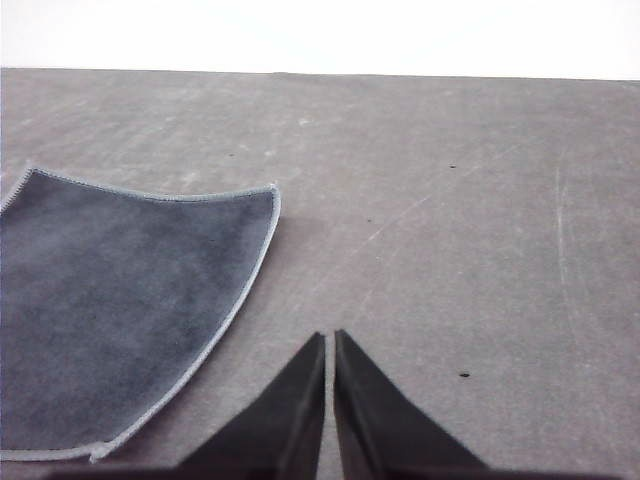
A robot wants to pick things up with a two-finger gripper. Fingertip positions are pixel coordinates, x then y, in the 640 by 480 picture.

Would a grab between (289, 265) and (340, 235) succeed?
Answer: No

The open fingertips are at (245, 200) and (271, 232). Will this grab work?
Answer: No

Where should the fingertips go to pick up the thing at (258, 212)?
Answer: [[228, 228], [284, 203]]

